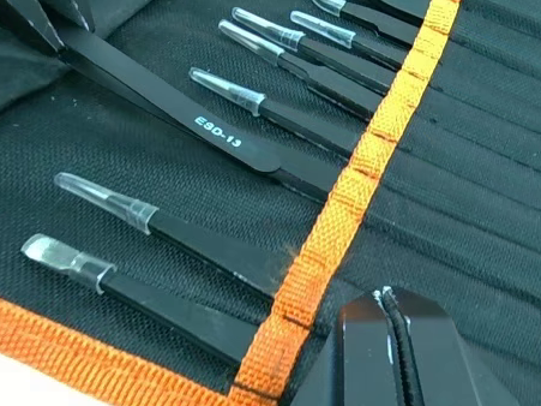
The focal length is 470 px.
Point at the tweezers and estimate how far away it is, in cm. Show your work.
Pixel: (376, 77)
Endpoints: (233, 11), (390, 84)
Size in pixels = √((390 − 233)² + (84 − 11)²) = 173 px
Real size ≈ 5.5 cm
Depth = focal length × real size ÷ size in pixels = 470 × 5.5 ÷ 173 = 14.9 cm
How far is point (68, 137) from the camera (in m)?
0.119
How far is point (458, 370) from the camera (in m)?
0.067
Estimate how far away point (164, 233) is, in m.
0.109
